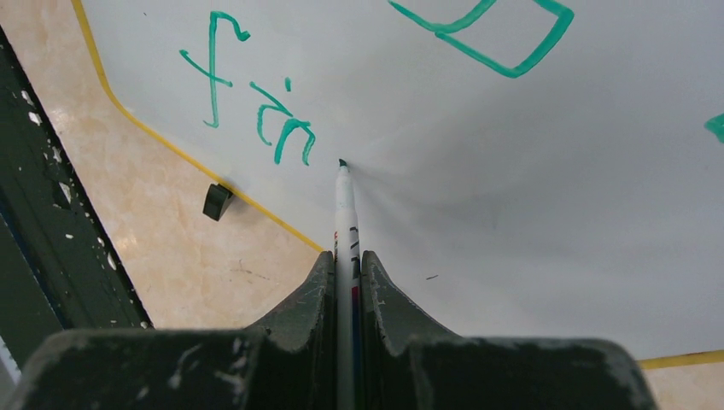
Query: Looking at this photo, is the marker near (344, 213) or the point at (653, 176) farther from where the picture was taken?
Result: marker near (344, 213)
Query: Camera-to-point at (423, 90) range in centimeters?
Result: 13.3
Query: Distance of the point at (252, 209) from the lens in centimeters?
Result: 28.8
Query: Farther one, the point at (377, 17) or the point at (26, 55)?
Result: point at (26, 55)
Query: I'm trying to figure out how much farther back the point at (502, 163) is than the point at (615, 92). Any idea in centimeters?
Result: 3.5
